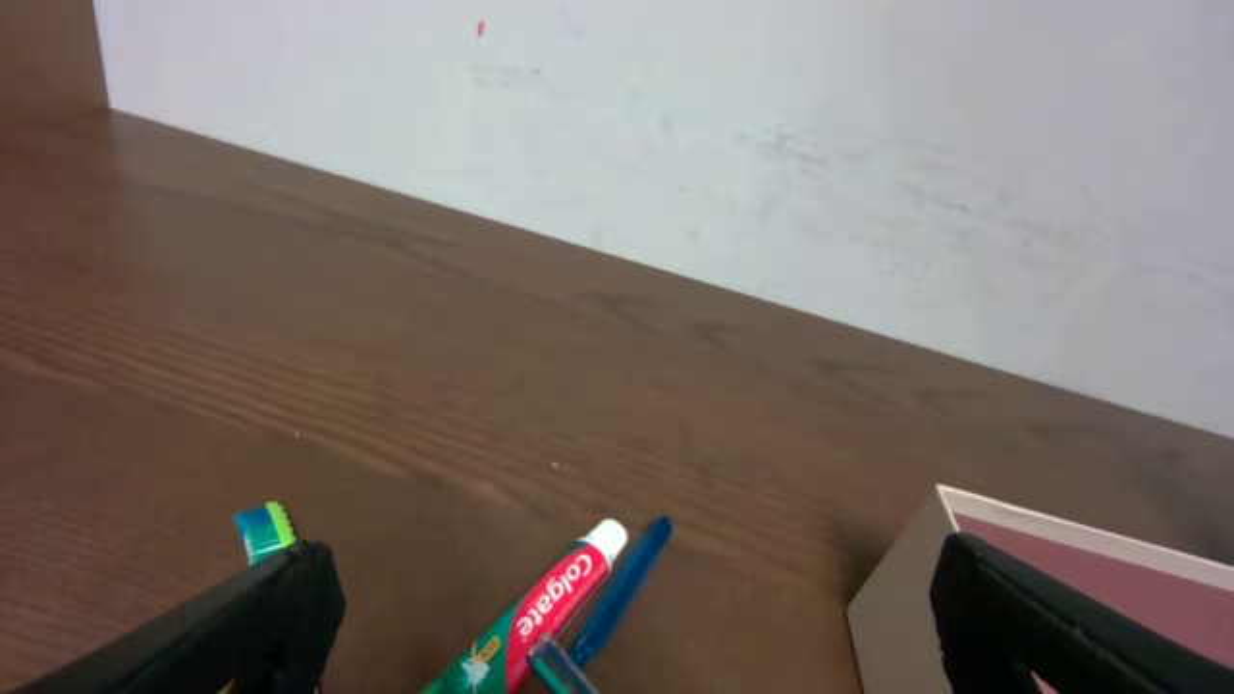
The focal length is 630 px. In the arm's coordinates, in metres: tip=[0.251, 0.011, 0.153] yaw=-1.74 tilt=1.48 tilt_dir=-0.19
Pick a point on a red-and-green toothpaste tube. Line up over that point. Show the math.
Red-and-green toothpaste tube: pixel (494, 656)
Where the gripper would land: below the image
Offset right in the image ≈ -0.006 m
Offset up in the image ≈ 0.078 m
Image right, in the arm's axes = (cos(yaw), sin(yaw)) = (cos(-1.74), sin(-1.74)) = (-0.168, -0.986)
Image up, in the arm's axes = (-sin(yaw), cos(yaw)) = (0.986, -0.168)
Move = offset right · image right + offset up · image up = -0.006 · (-0.168, -0.986) + 0.078 · (0.986, -0.168) = (0.078, -0.007) m
New position = tip + move = (0.251, 0.011) + (0.078, -0.007) = (0.329, 0.004) m
Distance to move = √(0.078² + (-0.007)²) = 0.078 m
Lined up before the move (within 0.02 m)? 0.078 ≥ 0.02, so no
